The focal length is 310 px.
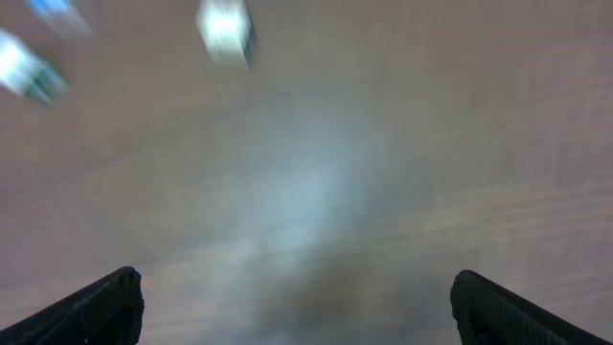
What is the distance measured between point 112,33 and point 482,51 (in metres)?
0.310

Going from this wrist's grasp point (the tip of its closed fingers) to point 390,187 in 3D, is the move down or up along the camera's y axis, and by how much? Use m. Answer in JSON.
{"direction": "up", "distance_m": 0.023}

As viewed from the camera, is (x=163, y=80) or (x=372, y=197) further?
(x=163, y=80)

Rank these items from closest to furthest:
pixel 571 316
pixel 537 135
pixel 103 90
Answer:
pixel 571 316, pixel 537 135, pixel 103 90

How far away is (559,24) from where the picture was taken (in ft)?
0.813

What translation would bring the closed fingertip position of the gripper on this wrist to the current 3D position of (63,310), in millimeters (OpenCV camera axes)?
(-51, -5, -29)

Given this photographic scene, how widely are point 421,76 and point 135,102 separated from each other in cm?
23.1

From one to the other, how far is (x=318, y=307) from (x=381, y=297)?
0.143ft

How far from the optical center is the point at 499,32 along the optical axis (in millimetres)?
249

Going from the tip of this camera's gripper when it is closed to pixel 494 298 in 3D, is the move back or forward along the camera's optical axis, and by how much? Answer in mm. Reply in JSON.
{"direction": "back", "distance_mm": 19}

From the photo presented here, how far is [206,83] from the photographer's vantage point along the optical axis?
25.2 centimetres

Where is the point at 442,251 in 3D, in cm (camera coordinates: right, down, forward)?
(9.7, 5.6, 21.6)

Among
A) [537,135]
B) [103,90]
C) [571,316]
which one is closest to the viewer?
[571,316]

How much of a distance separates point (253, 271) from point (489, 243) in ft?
0.547

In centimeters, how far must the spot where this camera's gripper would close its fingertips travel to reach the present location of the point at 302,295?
13.0

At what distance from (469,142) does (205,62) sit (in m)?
0.218

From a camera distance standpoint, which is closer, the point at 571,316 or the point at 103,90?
the point at 571,316

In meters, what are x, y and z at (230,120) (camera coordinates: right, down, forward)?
(-0.058, -0.040, 0.244)

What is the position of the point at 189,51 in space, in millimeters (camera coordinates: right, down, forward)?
(-96, -101, 259)

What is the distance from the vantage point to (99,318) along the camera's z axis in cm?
7.5

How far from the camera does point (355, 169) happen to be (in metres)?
0.231

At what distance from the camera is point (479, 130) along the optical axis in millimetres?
233

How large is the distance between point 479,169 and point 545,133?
58 millimetres

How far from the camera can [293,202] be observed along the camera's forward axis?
22.8cm

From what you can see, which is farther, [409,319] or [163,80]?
[163,80]

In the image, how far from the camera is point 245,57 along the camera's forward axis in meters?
0.247

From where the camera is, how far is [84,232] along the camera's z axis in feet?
0.757
